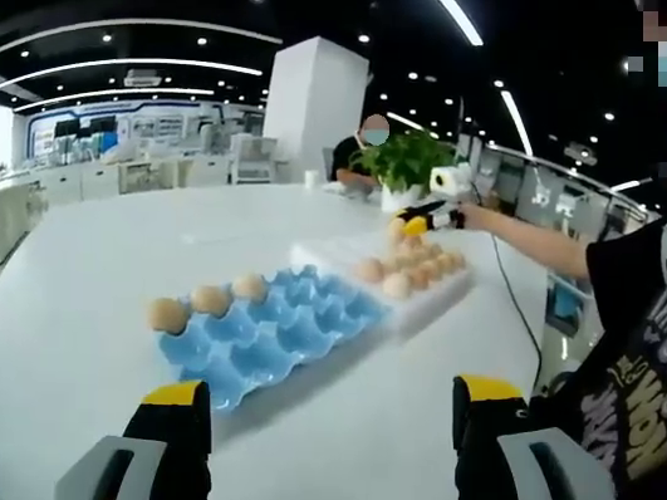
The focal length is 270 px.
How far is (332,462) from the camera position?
0.151 meters

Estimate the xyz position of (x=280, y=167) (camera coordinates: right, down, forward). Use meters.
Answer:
(-0.691, -1.090, 3.366)

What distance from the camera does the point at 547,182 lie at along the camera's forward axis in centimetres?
435.4

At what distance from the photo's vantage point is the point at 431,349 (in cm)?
29.4

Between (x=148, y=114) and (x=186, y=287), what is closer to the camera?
(x=186, y=287)

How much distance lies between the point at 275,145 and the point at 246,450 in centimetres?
332.2

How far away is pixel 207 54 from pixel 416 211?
5289 millimetres

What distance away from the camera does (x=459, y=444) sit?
0.223 ft

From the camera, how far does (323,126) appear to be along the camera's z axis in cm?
333.0

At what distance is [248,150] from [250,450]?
317.2cm

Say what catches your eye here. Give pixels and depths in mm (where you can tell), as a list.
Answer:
- table (78, 327)
- blue egg tray (273, 339): 222 mm

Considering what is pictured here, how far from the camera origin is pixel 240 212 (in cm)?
69.8

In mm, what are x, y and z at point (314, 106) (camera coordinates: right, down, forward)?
(-234, -1883, 3127)

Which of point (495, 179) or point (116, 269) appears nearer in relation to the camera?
point (116, 269)

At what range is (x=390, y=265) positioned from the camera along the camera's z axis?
0.397 metres

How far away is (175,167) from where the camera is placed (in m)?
2.727

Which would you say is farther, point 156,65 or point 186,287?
point 156,65

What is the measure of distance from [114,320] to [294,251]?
0.303 meters
